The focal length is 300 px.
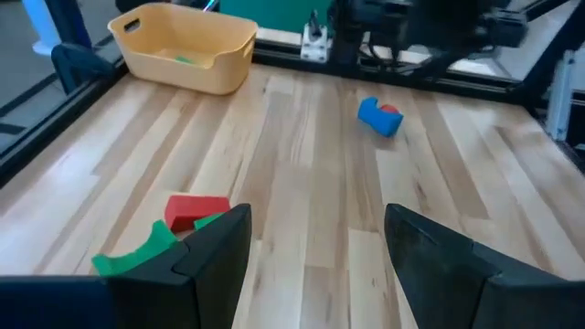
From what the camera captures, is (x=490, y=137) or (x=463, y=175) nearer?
(x=463, y=175)

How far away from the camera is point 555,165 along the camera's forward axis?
0.447m

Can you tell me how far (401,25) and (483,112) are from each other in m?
0.309

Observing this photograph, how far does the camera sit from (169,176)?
0.340 metres

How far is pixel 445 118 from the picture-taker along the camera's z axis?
50.7 cm

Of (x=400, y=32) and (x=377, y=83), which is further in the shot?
(x=377, y=83)

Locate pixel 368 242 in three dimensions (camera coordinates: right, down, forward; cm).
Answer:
(7.7, 7.9, 30.9)

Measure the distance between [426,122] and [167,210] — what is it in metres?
0.415

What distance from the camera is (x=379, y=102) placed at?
51.7 centimetres

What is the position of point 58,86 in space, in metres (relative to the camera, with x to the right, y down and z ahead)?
(-1.472, -0.506, 1.830)

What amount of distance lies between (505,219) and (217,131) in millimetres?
382

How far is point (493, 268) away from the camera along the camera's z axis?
0.205ft

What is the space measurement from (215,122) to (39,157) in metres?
0.206

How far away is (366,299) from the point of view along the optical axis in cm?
26.6

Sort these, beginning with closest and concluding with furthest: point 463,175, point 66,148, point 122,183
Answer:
point 122,183 < point 66,148 < point 463,175

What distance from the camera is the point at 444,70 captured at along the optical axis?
1.821 feet

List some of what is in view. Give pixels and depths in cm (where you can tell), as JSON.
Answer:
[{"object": "green arch block", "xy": [137, 256]}, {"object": "red block", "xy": [197, 210], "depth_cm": 29.1}]

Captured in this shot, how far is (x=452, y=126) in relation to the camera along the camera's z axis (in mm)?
490
